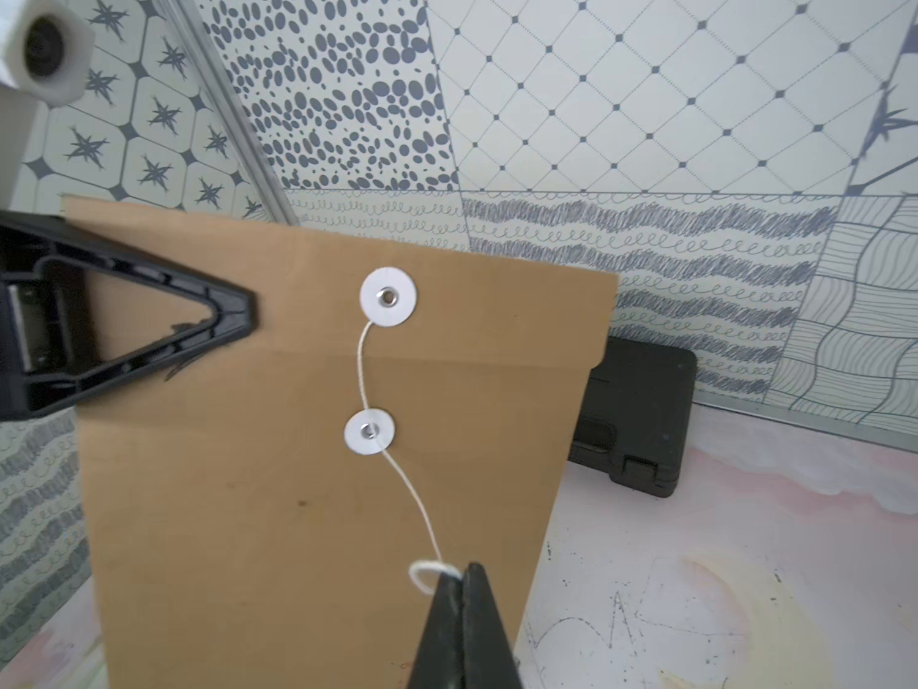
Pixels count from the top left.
- Before the grasp: does the small white round button @ column 390, row 290 fit within a 40 mm grip aperture? Answer yes or no.
- Yes
- I'd like the distance from the camera to the small white round button @ column 390, row 290. [mm]
- 177 mm
